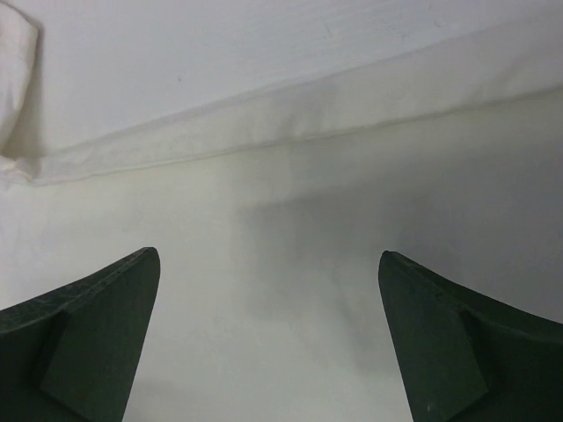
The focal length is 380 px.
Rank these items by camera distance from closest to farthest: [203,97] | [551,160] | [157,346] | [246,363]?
[551,160]
[203,97]
[246,363]
[157,346]

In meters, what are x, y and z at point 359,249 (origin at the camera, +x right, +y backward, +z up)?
(0.033, -0.161, -0.016)

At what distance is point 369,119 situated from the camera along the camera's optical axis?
149mm

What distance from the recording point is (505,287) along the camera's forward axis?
0.140 metres

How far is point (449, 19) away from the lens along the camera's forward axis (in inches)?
5.12

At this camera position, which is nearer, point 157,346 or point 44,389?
point 44,389

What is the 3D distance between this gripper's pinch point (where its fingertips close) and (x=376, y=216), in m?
0.047

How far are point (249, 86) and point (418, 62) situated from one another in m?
0.071

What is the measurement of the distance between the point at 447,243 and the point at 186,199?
124mm

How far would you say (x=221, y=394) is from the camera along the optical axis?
21.4cm

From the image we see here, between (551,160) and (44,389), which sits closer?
(44,389)

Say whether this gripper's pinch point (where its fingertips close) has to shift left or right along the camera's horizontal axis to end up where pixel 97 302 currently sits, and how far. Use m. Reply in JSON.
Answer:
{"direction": "left", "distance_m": 0.041}

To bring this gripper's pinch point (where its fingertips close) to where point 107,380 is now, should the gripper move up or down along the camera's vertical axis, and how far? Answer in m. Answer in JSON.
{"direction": "down", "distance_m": 0.028}

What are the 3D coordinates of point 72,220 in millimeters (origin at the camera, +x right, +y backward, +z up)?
(-134, -241, -6)

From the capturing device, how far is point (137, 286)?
12.3cm

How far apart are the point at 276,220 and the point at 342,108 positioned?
0.188 ft

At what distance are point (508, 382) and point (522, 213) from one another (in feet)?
0.271

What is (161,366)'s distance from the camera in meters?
0.232

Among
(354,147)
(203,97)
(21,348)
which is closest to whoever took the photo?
(21,348)

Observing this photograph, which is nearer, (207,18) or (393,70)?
(393,70)

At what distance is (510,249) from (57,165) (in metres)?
0.248

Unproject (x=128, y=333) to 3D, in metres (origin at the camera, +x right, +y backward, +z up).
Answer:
(-0.047, -0.117, -0.038)

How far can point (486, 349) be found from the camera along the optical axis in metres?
0.075

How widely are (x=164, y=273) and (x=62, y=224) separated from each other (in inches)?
3.42

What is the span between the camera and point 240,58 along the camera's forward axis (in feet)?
0.549

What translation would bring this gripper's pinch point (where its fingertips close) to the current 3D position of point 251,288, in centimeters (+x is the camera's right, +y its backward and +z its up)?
(-1.0, -4.1, -2.1)

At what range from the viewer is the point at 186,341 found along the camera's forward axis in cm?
21.7
